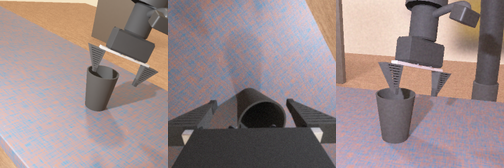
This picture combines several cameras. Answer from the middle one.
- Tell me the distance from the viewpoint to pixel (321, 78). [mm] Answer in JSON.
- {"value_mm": 294}
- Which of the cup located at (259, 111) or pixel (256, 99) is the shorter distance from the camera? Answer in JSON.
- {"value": "pixel (256, 99)"}
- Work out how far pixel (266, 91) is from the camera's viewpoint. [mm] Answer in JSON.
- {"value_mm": 262}
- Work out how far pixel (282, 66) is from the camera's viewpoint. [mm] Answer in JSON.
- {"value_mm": 255}
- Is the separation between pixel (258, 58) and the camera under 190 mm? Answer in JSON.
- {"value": false}
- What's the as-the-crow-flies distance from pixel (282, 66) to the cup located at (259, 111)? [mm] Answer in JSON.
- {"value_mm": 117}
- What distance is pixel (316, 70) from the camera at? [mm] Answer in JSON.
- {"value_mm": 284}
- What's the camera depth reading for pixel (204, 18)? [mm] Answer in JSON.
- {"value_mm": 188}
